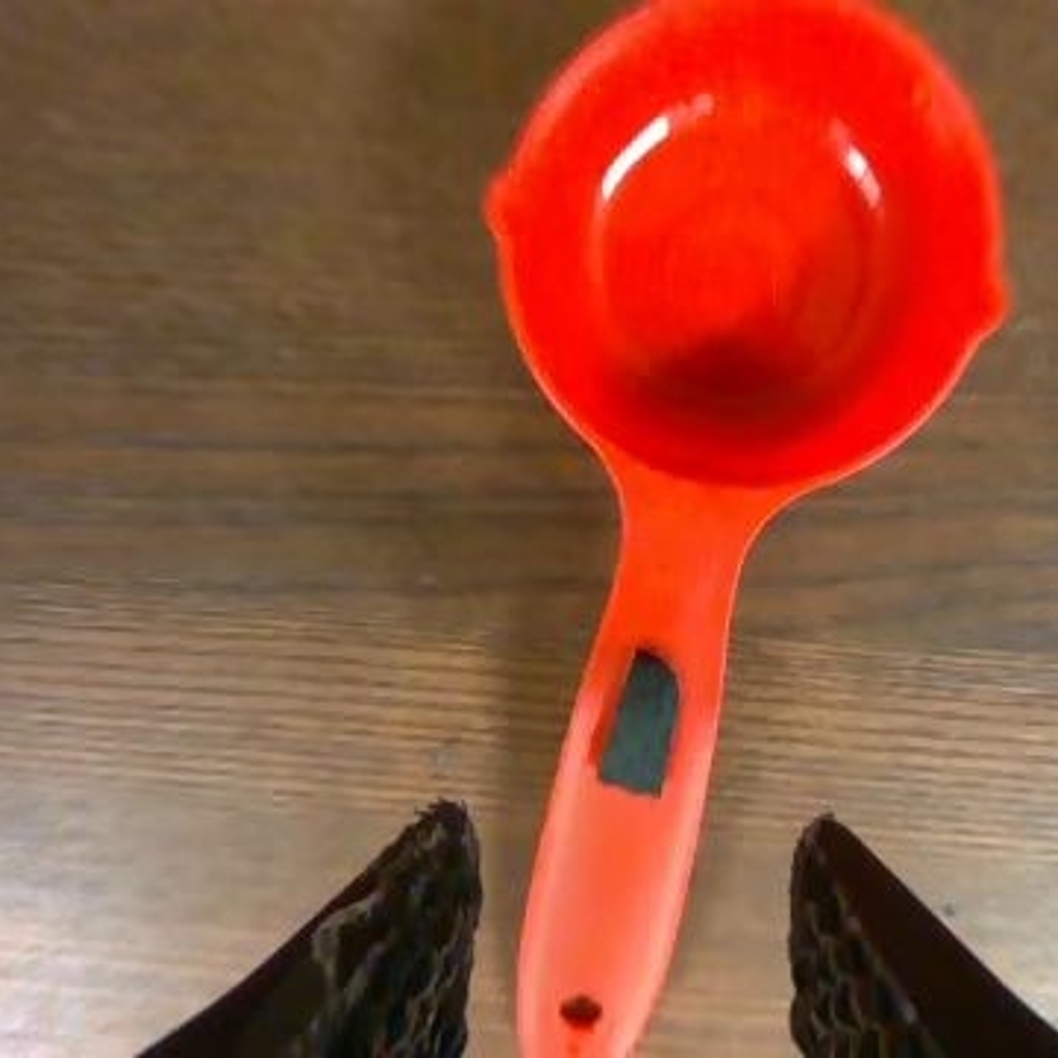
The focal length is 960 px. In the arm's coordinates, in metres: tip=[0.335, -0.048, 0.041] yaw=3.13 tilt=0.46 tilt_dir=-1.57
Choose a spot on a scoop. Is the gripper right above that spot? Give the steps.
Scoop: pixel (745, 216)
Going straight down, the gripper lands at: (644, 785)
Gap right in the image ≈ 0.013 m
Gap up in the image ≈ 0.078 m
Image right, in the arm's axes = (cos(yaw), sin(yaw)) = (cos(3.13), sin(3.13)) = (-1.000, 0.012)
Image up, in the arm's axes = (-sin(yaw), cos(yaw)) = (-0.012, -1.000)
Move = gap right × image right + gap up × image up = 0.013 × (-1.000, 0.012) + 0.078 × (-0.012, -1.000) = (-0.014, -0.078) m
New position = tip + move = (0.335, -0.048) + (-0.014, -0.078) = (0.321, -0.126) m
Distance to move = √((-0.014)² + (-0.078)²) = 0.079 m
Lined up (within 0.02 m)? 0.079 ≥ 0.02, so no
